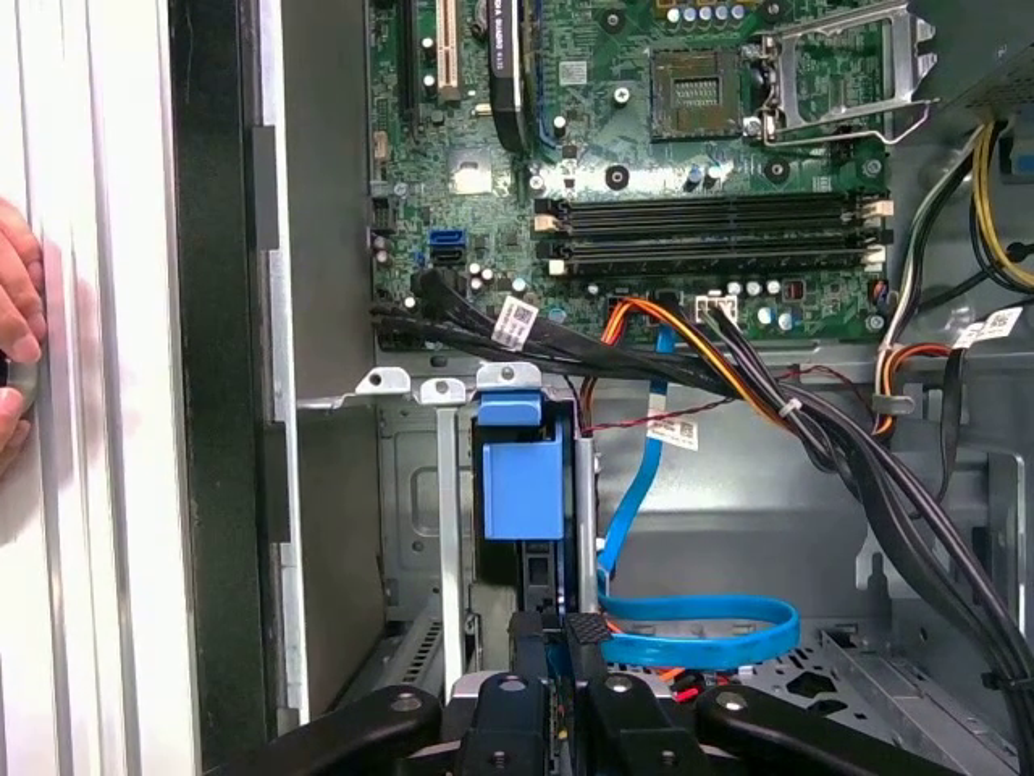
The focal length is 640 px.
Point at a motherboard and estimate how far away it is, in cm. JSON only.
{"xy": [575, 157], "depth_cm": 30.9}
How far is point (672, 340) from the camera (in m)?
0.274
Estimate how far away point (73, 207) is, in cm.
35.0
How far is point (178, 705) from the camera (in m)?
0.353
